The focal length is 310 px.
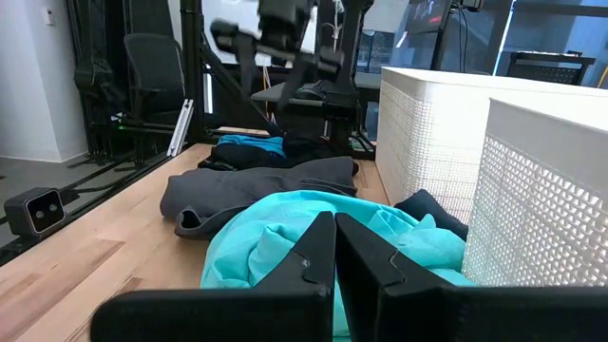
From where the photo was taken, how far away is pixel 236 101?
0.795 m

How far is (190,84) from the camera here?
29.34 inches

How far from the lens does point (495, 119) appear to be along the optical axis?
0.199m

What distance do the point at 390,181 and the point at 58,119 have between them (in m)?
3.236

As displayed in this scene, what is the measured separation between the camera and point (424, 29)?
3.717 ft

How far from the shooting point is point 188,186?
16.79 inches

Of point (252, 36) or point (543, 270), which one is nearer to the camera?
point (543, 270)

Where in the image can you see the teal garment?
(286,238)

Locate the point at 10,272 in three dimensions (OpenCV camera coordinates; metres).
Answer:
(-0.316, 0.106, 0.326)

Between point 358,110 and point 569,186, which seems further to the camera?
point 358,110

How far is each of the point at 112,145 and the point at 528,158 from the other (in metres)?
3.557

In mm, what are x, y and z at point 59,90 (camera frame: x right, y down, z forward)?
(-2178, -718, 2678)

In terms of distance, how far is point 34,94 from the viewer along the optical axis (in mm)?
2578

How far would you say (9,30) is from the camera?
2.387m

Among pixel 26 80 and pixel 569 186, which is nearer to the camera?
pixel 569 186

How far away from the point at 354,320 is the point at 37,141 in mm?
3628

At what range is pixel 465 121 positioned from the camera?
0.372 metres

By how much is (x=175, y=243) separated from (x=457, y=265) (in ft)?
1.067
